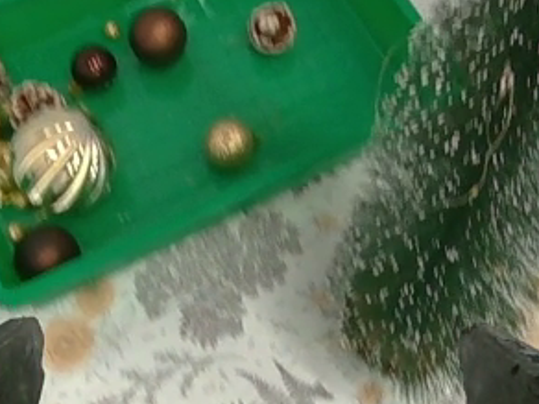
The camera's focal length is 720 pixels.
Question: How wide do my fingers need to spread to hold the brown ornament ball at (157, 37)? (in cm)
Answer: Around 4.6cm, I'd say.

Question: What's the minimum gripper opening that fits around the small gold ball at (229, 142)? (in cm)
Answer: Around 3.7cm, I'd say.

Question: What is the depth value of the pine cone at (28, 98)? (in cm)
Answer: It's roughly 54.5cm from the lens.

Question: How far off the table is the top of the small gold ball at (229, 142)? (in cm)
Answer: Its top is 3.8cm up.

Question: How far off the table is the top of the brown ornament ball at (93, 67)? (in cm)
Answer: Its top is 3.7cm up.

